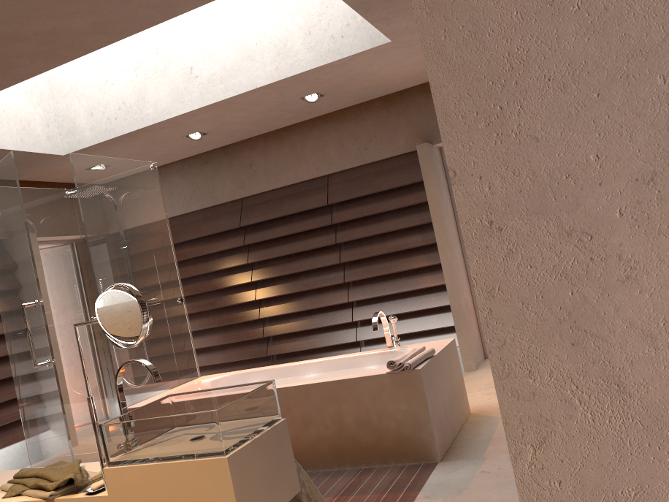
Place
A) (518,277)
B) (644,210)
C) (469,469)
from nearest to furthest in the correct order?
1. (644,210)
2. (518,277)
3. (469,469)

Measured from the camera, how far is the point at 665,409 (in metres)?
0.91

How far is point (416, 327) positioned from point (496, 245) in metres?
5.00

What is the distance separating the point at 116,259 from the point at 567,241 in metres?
3.91

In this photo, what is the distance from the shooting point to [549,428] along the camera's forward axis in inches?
38.4

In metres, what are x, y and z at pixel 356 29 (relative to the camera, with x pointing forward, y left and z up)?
(4.39, -0.15, 1.50)

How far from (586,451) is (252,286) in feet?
18.9

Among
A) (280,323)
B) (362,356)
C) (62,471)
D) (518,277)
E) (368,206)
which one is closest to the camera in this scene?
(518,277)

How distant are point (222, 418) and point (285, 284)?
4.70 metres

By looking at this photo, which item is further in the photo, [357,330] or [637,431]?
[357,330]

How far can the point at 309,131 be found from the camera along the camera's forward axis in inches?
247

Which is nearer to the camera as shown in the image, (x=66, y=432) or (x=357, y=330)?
(x=66, y=432)

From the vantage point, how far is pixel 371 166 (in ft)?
20.1

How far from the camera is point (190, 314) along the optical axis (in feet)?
22.7

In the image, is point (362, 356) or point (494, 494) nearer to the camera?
point (494, 494)

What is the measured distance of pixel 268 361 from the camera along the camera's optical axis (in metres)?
6.56

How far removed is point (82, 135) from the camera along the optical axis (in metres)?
5.32

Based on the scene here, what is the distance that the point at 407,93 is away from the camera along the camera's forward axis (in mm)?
5880

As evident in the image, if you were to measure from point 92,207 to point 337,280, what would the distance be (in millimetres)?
2560

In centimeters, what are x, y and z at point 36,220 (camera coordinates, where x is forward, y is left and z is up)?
(497, 230, 24)

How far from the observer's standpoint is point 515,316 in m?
0.98

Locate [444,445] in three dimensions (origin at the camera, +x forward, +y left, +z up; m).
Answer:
(3.53, -0.60, -1.06)

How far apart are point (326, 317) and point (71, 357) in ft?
7.67
